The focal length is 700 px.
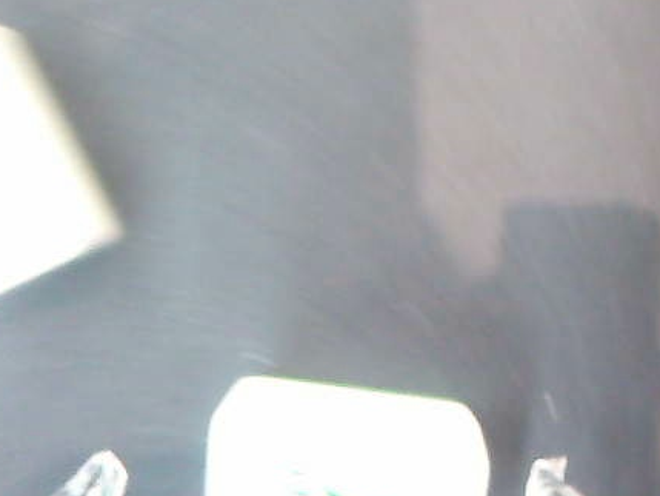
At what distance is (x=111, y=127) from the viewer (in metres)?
0.137

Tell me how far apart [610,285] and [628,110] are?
0.034 m

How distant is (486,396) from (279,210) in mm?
55

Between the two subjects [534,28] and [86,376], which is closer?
[534,28]

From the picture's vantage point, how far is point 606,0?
0.122m

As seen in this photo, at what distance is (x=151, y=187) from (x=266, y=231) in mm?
24

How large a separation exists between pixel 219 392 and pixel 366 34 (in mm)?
76

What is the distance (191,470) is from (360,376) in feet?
0.131

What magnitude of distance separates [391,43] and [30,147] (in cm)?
7.3

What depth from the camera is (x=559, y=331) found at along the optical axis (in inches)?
5.28

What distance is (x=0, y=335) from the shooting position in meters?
0.147

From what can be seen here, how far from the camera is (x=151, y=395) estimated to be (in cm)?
14.6

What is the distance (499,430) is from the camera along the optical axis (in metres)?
0.139

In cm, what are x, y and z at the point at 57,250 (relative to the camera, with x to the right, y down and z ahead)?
(-5.3, 0.0, 14.2)

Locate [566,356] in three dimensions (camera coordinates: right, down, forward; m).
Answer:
(0.046, 0.021, 0.135)

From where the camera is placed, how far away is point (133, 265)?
14.2cm

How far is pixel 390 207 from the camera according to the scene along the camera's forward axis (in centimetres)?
13.4

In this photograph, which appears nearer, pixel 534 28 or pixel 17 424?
pixel 534 28

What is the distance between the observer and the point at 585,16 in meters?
0.123

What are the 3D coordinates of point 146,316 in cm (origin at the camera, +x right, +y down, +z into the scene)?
(-3.6, 1.3, 14.3)
